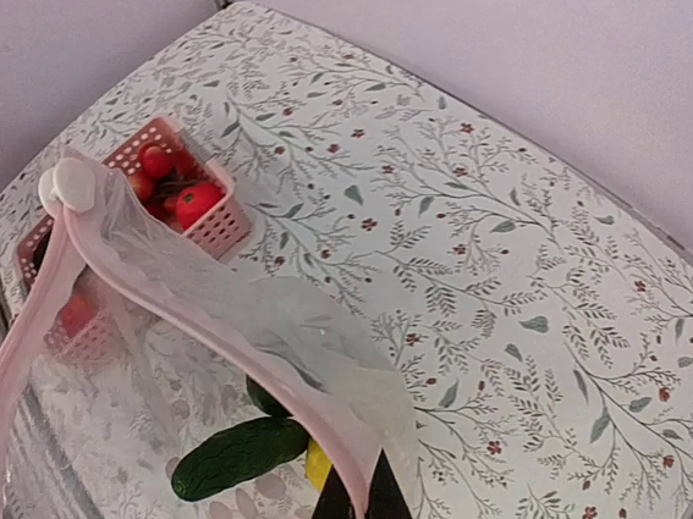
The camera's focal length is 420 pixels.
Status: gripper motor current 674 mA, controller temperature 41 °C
how far pixel x=4, y=249 from the pink lattice basket seen at x=218, y=230 473 millimeters
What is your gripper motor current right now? 674 mA
In this photo, does the pink lattice basket seen at x=218, y=230 lie less than 800 millimeters from the point the shot was taken from? Yep
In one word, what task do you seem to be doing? Bagging
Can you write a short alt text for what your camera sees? A clear plastic bag with a pink edge lies over vegetables and a pink basket on a floral-patterned surface.
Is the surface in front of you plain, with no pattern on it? No, it's covered in a pattern of leafy branches and small red flowers.
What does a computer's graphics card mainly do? Renders images for the display
